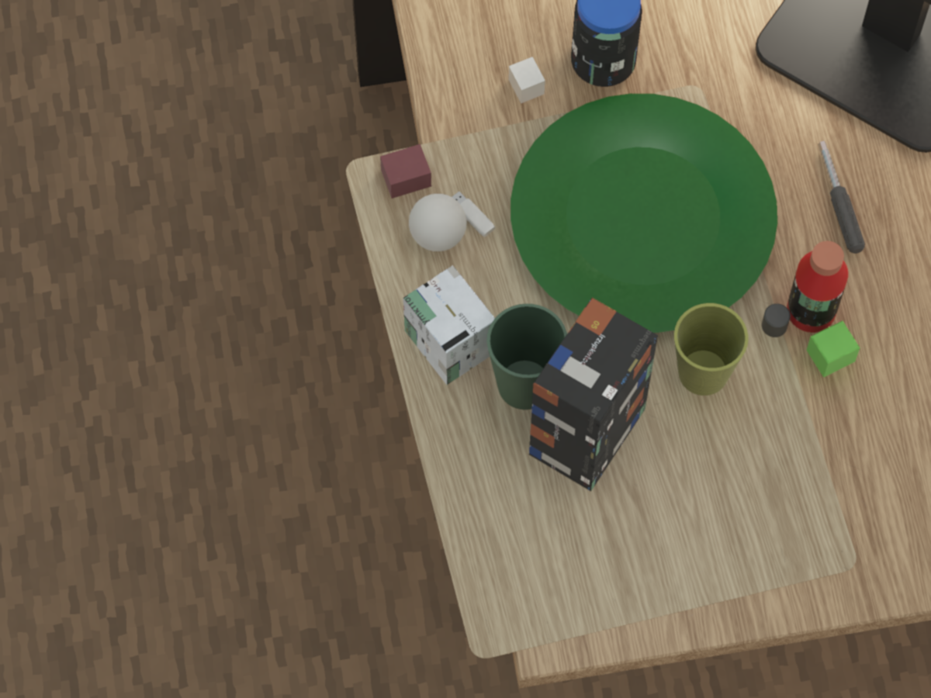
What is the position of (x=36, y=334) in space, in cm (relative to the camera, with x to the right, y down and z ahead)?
(-56.8, -1.9, 339.3)

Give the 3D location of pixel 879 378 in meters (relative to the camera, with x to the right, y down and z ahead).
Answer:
(0.400, 0.028, 2.483)

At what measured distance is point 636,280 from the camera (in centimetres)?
251.9

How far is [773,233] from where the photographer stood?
2.528 metres

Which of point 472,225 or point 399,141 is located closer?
point 472,225

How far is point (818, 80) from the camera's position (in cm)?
260.2

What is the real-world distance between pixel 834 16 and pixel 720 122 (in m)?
0.175

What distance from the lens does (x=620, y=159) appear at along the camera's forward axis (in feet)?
8.438

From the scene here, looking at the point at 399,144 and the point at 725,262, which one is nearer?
the point at 725,262

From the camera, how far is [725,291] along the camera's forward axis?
2504 millimetres

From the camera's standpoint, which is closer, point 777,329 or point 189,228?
point 777,329

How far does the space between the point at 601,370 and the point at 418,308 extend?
22.0 cm

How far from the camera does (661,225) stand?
8.342ft

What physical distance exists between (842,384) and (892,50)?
37.1 centimetres

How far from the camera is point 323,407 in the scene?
335.2cm

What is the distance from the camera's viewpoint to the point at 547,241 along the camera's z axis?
8.294 feet

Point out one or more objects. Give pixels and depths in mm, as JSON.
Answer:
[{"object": "block", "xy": [406, 171], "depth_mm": 2537}, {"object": "bottle", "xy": [818, 288], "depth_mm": 2418}]

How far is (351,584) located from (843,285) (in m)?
1.034
